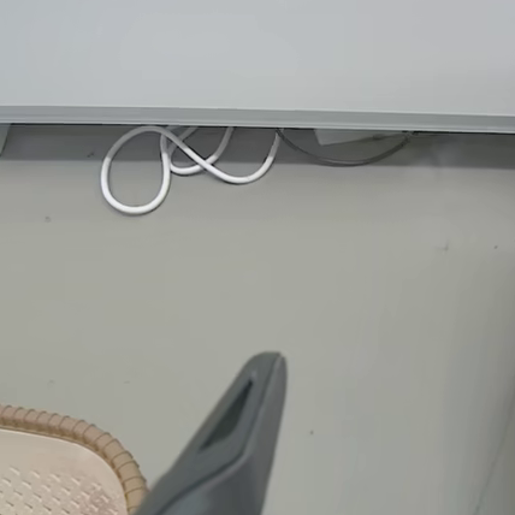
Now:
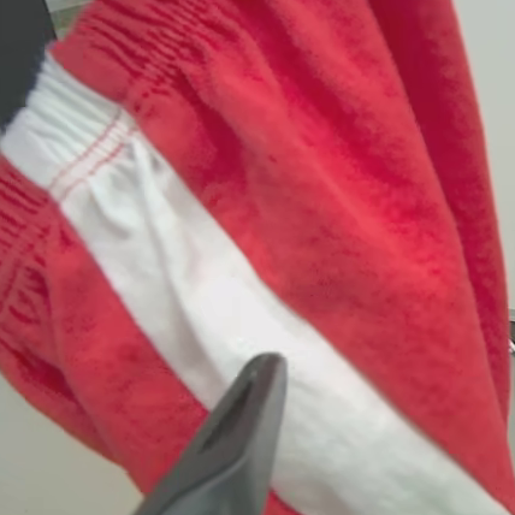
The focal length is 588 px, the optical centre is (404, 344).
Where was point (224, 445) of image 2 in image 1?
on the gripper
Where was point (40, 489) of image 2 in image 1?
out of view
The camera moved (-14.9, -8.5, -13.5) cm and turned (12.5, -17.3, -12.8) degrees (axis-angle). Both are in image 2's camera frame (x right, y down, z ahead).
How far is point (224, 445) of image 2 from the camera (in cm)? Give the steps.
Same point in image 1: it moves with the camera, so can't triangulate
Depth by eye ≈ 7.8 cm
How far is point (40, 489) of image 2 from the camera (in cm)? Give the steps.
Same point in image 1: out of view, so can't triangulate
Depth by eye ≈ 71.2 cm
